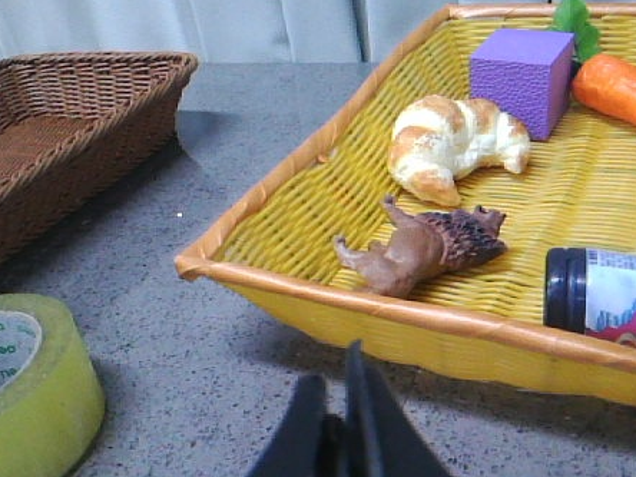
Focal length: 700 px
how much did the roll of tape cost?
can't tell from the photo
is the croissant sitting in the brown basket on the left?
no, the croissant is in the yellow basket on the right.
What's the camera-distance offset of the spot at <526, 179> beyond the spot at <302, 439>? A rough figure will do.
About 39cm further away.
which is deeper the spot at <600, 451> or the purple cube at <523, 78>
The purple cube at <523, 78> is further.
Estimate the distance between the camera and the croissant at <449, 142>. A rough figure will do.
That's 47cm.
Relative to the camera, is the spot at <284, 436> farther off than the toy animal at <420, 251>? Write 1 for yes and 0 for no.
0
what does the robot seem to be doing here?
probably picking or sorting objects between baskets
